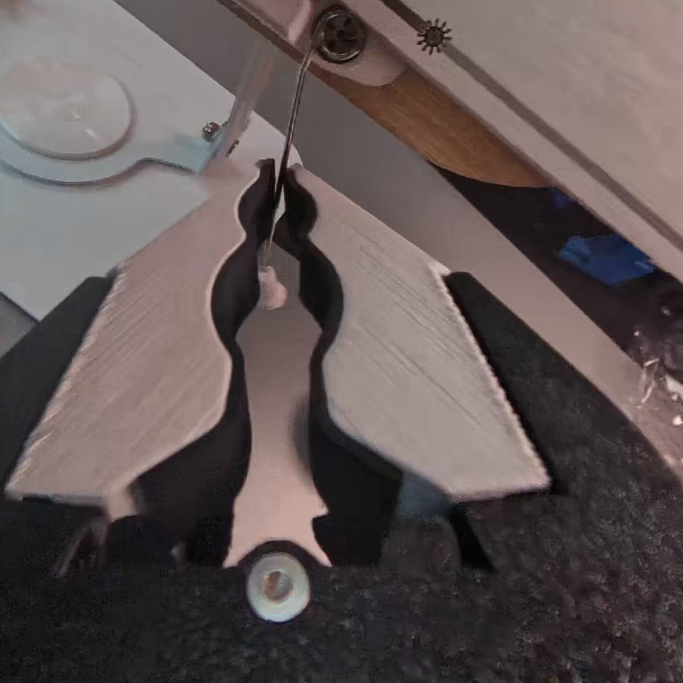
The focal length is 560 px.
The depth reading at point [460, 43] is 10 cm.
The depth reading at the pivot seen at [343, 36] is 10 cm.
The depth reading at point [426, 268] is 10 cm.
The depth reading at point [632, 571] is 7 cm.
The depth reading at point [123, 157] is 25 cm.
